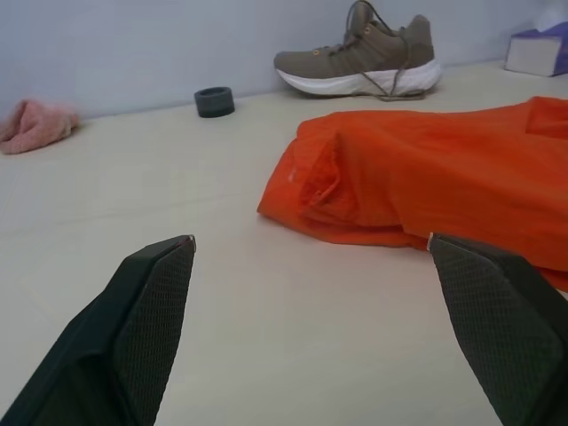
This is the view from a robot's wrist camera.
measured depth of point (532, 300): 6.4 cm
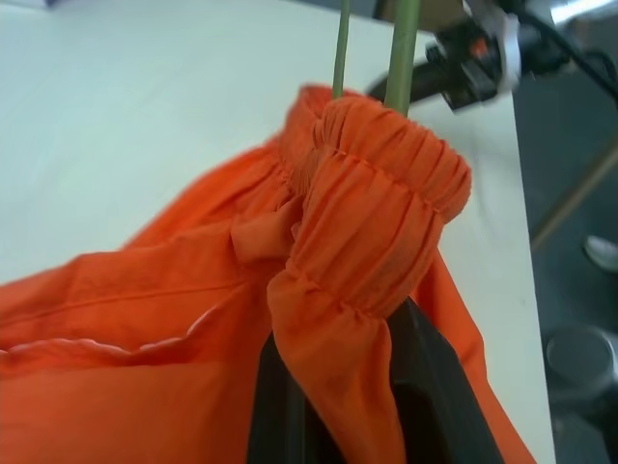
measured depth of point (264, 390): 6.0 cm
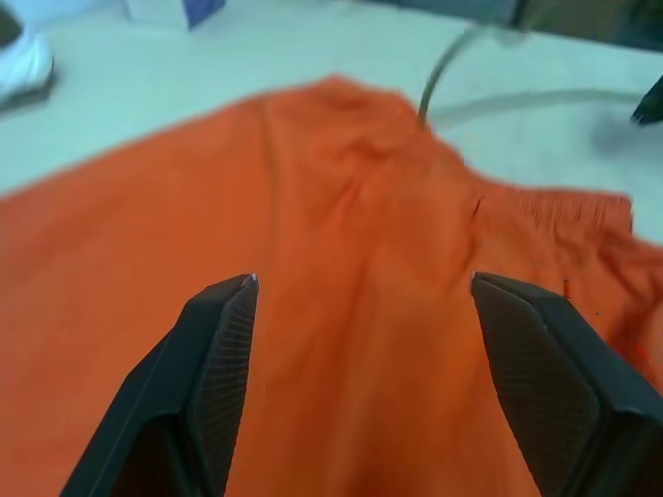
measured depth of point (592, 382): 6.0 cm
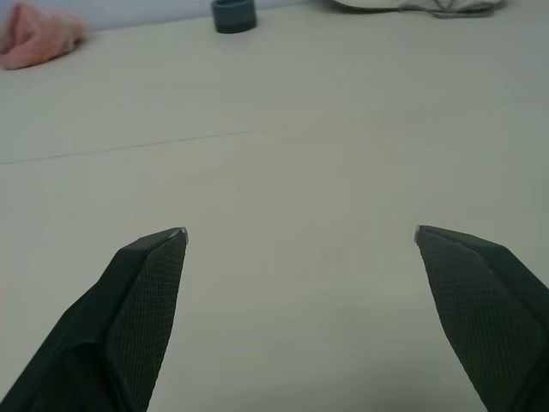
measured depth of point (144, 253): 7.5 cm
